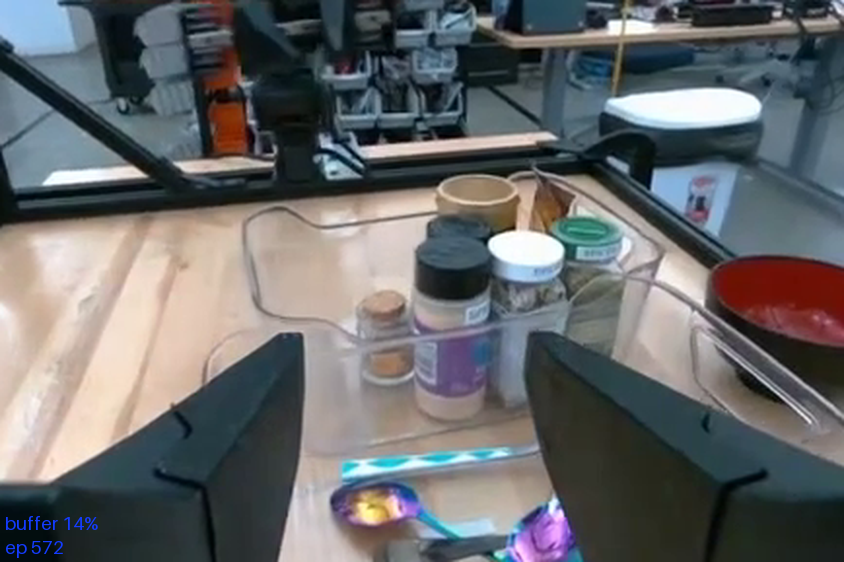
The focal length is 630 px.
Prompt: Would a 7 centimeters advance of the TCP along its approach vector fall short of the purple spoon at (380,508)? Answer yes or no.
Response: yes

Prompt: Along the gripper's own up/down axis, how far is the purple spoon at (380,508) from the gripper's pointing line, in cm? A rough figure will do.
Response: down by 19 centimeters

